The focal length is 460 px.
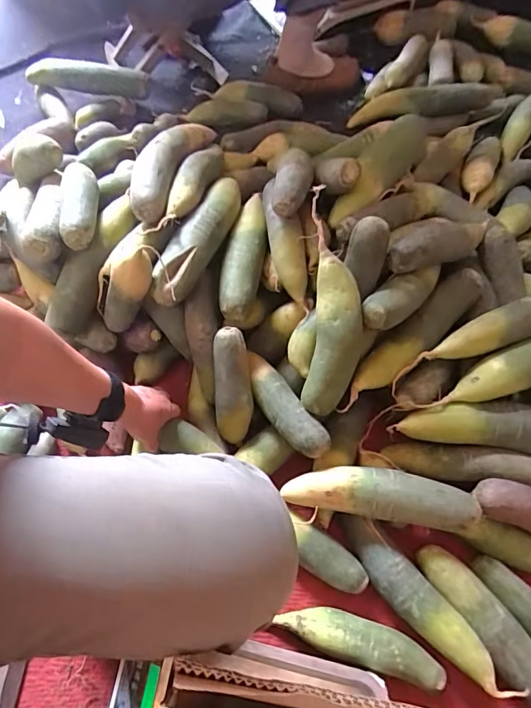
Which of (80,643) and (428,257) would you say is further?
(428,257)

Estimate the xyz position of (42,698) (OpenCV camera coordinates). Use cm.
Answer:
(-30.6, 47.1, 53.0)

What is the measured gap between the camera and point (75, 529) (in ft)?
0.864

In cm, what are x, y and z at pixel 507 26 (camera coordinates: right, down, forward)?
(52.2, -72.2, 123.7)

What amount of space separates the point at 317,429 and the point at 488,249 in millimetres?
376

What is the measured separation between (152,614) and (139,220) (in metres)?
0.558

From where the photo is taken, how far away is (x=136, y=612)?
0.836ft

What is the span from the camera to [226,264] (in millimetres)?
693

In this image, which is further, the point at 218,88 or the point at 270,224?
the point at 218,88

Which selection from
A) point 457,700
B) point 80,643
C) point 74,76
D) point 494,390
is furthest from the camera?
point 74,76

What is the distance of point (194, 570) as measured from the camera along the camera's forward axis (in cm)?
25.1

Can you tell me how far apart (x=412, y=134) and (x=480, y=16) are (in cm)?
68.3

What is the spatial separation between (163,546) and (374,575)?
1.522 ft

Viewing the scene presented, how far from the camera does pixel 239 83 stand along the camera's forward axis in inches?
42.23

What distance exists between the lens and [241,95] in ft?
3.554

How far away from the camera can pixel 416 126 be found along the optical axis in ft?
2.478

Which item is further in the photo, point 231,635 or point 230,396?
point 230,396

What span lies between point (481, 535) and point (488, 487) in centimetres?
7.3

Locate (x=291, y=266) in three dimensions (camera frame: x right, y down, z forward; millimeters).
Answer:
(26, -117, 696)

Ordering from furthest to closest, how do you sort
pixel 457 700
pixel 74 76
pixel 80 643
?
pixel 74 76, pixel 457 700, pixel 80 643

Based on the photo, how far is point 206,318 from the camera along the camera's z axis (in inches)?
26.82

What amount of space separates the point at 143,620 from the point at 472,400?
0.561 metres

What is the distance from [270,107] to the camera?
1.049 meters
